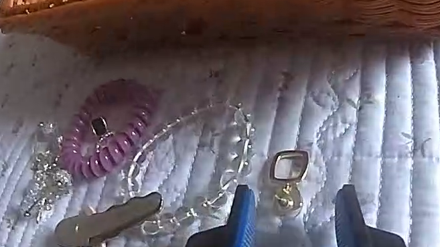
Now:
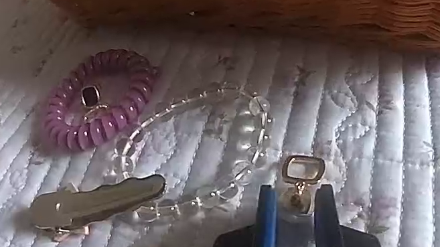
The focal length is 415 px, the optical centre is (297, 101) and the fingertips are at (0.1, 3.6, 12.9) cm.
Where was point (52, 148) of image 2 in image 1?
[71, 177]
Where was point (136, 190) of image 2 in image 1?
[139, 207]
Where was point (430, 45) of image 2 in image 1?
[410, 31]
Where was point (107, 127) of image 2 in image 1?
[114, 153]
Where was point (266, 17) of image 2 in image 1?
[250, 27]
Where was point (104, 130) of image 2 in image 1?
[112, 156]
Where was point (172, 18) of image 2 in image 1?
[168, 39]
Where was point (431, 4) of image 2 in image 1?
out of view
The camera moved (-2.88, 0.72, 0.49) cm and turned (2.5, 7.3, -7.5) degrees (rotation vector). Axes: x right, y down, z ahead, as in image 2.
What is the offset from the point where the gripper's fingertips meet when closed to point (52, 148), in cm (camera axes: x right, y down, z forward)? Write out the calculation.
Match in image 1: (71, 177)
Lens distortion: large, but it mostly cancels out here
Corrected for the turn = (71, 177) rotated by (-2.5, -7.3, 7.5) degrees = (-16, 166)
Disparity in x = -16 - 52 = -68 px
Pixels from centre = -16 - 297 = -313 px
Depth = (focal length * move right - pixels from centre * move ahead) / disparity = (415 * (-2.88) - (-313) * 0.49) / (-68) = (-1195.2 - (-153.37)) / (-68) = -1041.83 / (-68) = 15.3 cm
Right of the camera ~ -10.3 cm
Down from the camera ~ 2.0 cm
Offset = (right, down, depth) - fingertips = (-10.3, 2.0, 15.3) - (0.1, 3.6, 12.9) = (-10.4, -1.6, 2.4) cm
Between the fingers? no
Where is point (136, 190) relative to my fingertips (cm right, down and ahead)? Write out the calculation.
Match in image 1: (139, 207)
Lens distortion: large, but it mostly cancels out here
Corrected for the turn = (139, 207) rotated by (-2.5, -7.3, 7.5) degrees = (58, 207)
Disparity in x = 58 - 136 = -78 px
Pixels from centre = 58 - 297 = -239 px
Depth = (focal length * move right - pixels from centre * move ahead) / disparity = (415 * (-2.88) - (-239) * 0.49) / (-78) = (-1195.2 - (-117.11)) / (-78) = -1078.09 / (-78) = 13.8 cm
Right of the camera ~ -5.7 cm
Down from the camera ~ 3.2 cm
Offset = (right, down, depth) - fingertips = (-5.7, 3.2, 13.8) - (0.1, 3.6, 12.9) = (-5.8, -0.4, 0.9) cm
Between the fingers? no
